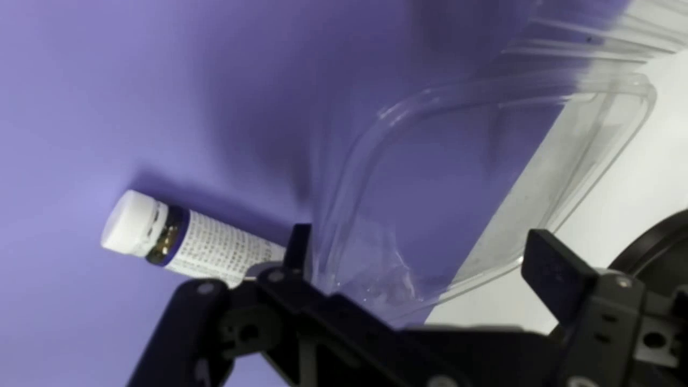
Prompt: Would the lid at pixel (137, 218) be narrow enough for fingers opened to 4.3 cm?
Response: yes

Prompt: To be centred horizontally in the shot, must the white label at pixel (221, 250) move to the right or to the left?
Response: right

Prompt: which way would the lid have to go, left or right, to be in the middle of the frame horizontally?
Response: right

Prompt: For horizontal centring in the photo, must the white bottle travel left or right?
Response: right

